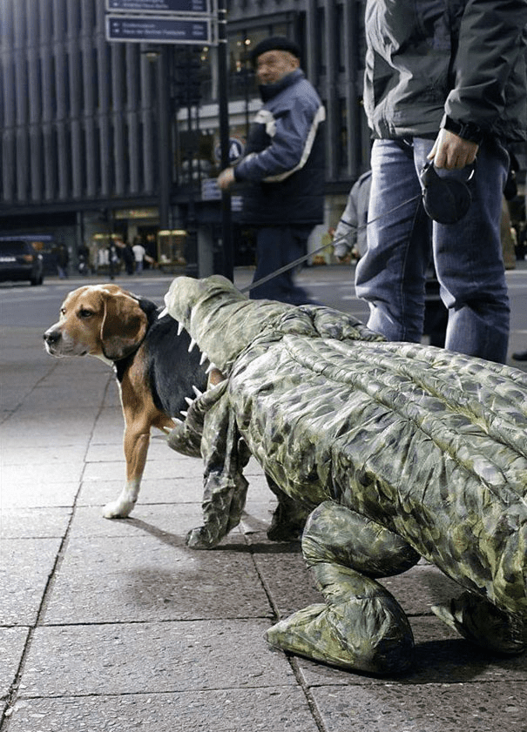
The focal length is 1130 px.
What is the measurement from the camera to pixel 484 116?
150 inches

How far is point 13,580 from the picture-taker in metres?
3.00

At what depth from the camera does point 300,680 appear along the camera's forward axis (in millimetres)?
2270

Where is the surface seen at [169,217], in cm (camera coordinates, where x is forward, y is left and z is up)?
(6225, 520, 824)

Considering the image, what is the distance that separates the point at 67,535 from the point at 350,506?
1483mm

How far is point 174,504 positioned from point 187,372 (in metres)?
0.77

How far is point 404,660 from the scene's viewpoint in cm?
228

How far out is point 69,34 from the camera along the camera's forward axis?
6706cm

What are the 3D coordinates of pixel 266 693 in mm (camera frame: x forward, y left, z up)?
(2193, -5, -638)

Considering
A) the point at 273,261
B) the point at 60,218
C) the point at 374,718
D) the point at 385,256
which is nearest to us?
the point at 374,718

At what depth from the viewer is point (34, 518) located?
3730 mm

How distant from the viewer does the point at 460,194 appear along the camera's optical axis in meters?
3.85

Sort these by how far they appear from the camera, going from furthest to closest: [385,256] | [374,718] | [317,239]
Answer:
[317,239], [385,256], [374,718]

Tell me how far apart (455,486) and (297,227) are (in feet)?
19.0

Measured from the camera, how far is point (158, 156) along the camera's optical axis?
6297 centimetres

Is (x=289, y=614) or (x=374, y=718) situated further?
(x=289, y=614)

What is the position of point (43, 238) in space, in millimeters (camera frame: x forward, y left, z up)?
(59406, 11589, 6714)

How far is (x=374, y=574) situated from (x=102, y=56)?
66.5 metres

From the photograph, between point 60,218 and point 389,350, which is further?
point 60,218

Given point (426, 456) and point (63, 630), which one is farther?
point (63, 630)

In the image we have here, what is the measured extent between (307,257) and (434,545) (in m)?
1.89

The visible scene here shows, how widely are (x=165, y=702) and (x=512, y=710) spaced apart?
651 mm

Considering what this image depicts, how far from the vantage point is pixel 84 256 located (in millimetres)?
56062
